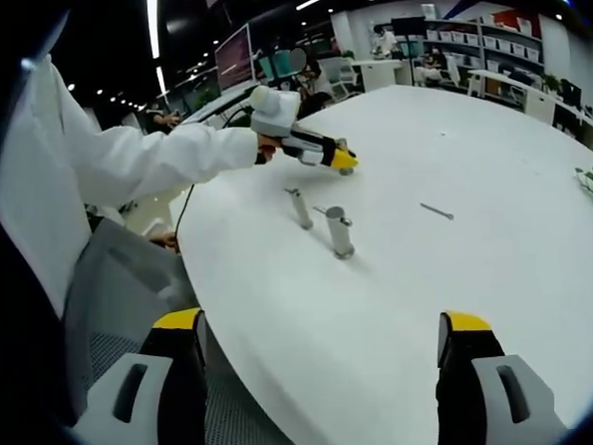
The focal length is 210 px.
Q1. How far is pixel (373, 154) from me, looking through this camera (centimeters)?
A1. About 39.1 cm.

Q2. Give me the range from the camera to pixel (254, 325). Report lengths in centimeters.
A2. It's roughly 21.2 cm from the lens.

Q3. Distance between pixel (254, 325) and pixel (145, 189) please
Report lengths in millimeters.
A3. 271 mm or so.

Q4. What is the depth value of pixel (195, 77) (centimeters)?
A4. Estimated at 375.1 cm.

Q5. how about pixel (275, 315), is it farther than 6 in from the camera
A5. Yes.

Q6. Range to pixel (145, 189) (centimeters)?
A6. That's 27.8 cm.

